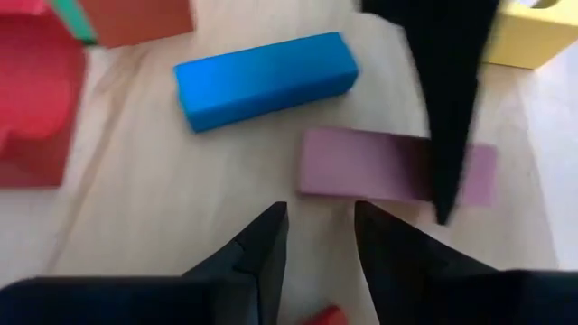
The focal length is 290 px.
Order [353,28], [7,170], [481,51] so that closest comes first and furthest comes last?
[481,51], [7,170], [353,28]

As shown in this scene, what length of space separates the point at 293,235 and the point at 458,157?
0.060m

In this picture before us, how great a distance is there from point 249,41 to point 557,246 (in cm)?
16.3

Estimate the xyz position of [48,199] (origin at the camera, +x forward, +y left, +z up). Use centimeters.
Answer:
(10.1, 8.5, -1.3)

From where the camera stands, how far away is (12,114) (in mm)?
97

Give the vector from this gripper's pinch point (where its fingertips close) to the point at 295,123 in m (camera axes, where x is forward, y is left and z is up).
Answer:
(0.018, 0.009, 0.036)

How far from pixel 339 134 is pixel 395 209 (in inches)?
1.57

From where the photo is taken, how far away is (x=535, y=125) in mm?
147

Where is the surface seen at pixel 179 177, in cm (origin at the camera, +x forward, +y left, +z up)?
(11.1, 4.2, -0.5)

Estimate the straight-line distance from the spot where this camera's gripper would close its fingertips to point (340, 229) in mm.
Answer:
11

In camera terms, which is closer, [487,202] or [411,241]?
[411,241]

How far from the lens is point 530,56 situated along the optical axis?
150 mm

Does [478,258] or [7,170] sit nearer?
[7,170]

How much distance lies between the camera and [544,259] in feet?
0.392

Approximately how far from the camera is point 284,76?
11.9 cm

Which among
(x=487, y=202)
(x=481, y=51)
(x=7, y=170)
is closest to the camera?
(x=481, y=51)

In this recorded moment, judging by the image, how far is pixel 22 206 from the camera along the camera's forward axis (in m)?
0.099

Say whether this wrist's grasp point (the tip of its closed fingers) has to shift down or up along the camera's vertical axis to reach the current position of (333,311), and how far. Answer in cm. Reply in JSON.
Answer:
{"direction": "down", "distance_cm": 3.2}

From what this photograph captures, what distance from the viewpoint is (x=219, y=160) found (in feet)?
0.380

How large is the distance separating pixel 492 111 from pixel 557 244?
66mm

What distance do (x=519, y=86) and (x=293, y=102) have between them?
126 millimetres

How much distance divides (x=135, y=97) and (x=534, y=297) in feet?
0.440

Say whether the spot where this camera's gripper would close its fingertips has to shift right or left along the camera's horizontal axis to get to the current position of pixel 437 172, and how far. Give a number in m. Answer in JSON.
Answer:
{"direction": "right", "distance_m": 0.033}

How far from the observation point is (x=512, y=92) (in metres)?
0.154

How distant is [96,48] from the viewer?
0.127 meters

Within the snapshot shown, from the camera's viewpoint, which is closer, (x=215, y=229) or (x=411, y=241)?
(x=411, y=241)

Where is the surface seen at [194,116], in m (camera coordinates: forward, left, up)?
(0.109, 0.036, 0.017)
